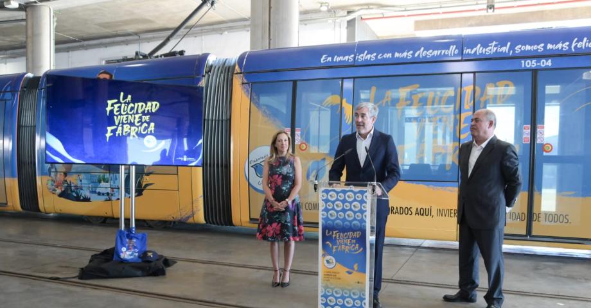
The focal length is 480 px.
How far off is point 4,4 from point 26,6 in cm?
64

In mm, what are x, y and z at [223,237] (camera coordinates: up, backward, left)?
(-1396, -8031, 1193)

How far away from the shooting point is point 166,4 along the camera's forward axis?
57.6 ft

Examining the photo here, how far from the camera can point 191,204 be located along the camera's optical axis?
314 inches

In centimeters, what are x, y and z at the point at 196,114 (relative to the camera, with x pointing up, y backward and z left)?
(45, -553, 113)

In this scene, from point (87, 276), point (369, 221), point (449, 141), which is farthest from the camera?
point (449, 141)

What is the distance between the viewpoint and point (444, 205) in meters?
6.57

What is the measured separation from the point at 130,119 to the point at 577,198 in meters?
5.58

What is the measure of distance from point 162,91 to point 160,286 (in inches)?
84.6

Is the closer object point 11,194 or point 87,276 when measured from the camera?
point 87,276

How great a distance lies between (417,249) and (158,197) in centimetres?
433

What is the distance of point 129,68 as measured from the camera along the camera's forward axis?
865cm

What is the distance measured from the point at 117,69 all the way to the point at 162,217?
9.37 feet

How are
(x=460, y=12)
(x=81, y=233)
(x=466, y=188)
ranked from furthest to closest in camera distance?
(x=460, y=12), (x=81, y=233), (x=466, y=188)

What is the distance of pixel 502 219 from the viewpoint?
13.9ft

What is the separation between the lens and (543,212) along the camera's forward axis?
6230 mm

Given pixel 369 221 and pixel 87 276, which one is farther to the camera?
pixel 87 276

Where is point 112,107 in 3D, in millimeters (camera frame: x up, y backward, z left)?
(531, -5500, 2084)

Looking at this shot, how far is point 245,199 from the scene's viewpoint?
25.0ft

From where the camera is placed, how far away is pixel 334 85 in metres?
7.16

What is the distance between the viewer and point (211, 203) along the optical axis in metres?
7.86

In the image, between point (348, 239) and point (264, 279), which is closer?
point (348, 239)

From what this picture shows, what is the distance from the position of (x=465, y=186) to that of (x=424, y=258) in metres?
2.45
